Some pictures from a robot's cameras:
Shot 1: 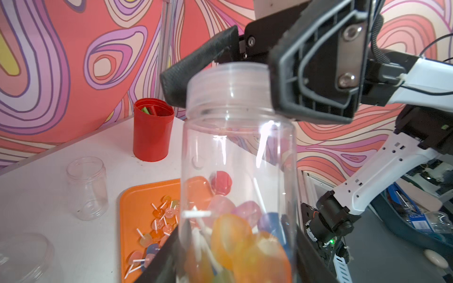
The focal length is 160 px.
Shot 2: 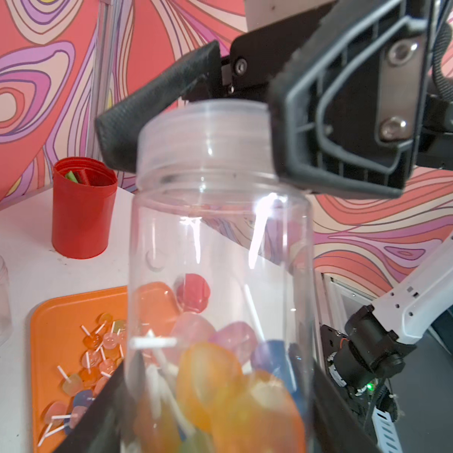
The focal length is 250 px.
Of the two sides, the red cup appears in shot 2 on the left.
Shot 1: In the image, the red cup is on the left.
